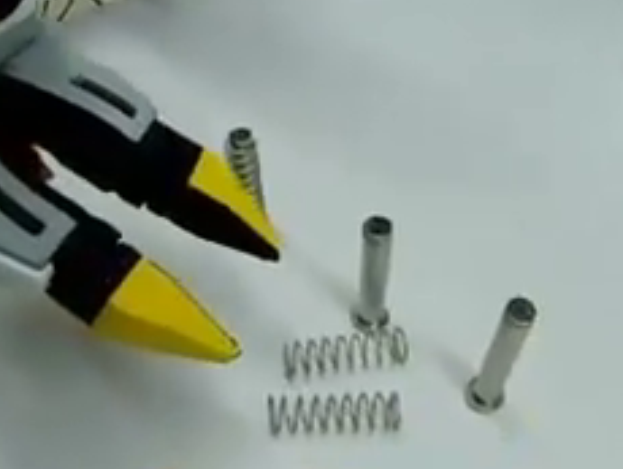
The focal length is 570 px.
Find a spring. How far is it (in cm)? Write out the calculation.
Pixel: (302, 413)
Opposite edges: (269, 414), (399, 411)
Apparent size = sqrt((399 - 269)^2 + (414 - 411)^2) = 130 px
Real size ≈ 5.3 cm
Distance = focal length * real size / apparent size = 570 * 5.3 / 130 = 23.2 cm
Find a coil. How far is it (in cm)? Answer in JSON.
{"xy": [242, 145], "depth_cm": 26.3}
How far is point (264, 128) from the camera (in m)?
0.371
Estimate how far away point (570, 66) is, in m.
0.396
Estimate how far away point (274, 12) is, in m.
0.510
